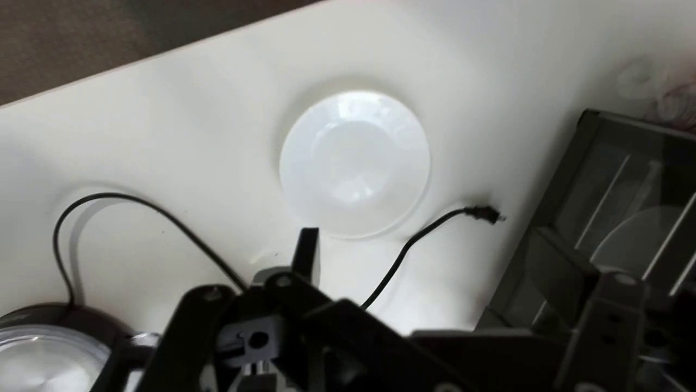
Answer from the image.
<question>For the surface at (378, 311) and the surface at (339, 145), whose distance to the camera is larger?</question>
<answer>The surface at (378, 311)</answer>
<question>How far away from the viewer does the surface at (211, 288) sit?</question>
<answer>Approx. 10.8 cm</answer>
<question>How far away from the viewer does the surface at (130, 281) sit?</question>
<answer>Approx. 45.3 cm</answer>
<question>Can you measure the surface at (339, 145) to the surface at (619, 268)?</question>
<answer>Approx. 31.0 cm</answer>
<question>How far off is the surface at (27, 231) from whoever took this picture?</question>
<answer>Approx. 40.9 cm</answer>
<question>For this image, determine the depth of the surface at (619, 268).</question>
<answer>Approx. 39.5 cm</answer>
